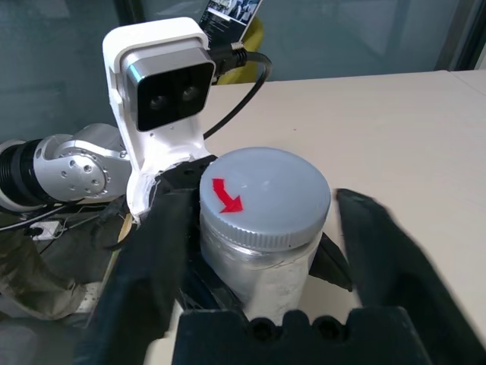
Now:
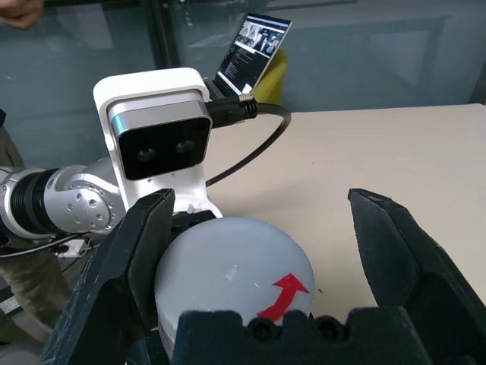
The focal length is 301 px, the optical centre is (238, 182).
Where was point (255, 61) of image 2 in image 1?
[231, 29]
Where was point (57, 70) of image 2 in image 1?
[11, 39]
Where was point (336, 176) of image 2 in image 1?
[315, 142]
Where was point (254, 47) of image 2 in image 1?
[229, 14]
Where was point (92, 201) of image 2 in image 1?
[86, 166]
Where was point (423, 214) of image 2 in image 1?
[396, 173]
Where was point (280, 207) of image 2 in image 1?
hidden
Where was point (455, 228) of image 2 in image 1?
[424, 184]
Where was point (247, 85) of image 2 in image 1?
hidden
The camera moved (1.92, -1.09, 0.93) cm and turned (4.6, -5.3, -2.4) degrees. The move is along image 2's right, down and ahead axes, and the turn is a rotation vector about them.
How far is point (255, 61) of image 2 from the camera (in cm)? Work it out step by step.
Same point in image 1: (231, 29)
Lens distortion: small
With the camera's turn undone = (231, 29) rotated by (-4.6, 5.3, 2.4) degrees = (264, 58)
Shift in x = 264 - 255 = 9 px, too small to triangulate
Depth by eye ≈ 64.2 cm
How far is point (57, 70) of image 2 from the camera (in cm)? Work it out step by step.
Same point in image 1: (11, 39)
Lens distortion: small
With the camera's turn undone = (11, 39) rotated by (-4.6, 5.3, 2.4) degrees = (63, 67)
Shift in x = 63 - 57 = 6 px, too small to triangulate
Depth by eye ≈ 106.2 cm
